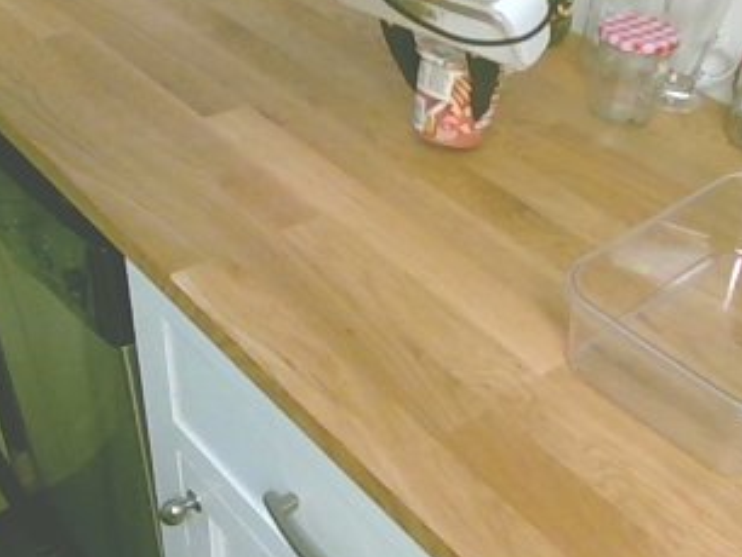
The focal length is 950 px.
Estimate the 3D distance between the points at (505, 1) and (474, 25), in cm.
5.2
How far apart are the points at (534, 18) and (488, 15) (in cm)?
3.5
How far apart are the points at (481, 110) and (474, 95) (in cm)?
1.7
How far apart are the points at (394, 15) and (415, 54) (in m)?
0.061
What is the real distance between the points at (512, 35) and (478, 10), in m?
0.036
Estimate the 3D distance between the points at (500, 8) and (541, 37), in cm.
5.6
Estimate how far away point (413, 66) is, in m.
0.851
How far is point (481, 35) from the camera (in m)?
0.743
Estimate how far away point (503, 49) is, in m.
0.741
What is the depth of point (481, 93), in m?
0.818
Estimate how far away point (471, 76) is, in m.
0.806
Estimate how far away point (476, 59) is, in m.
0.784
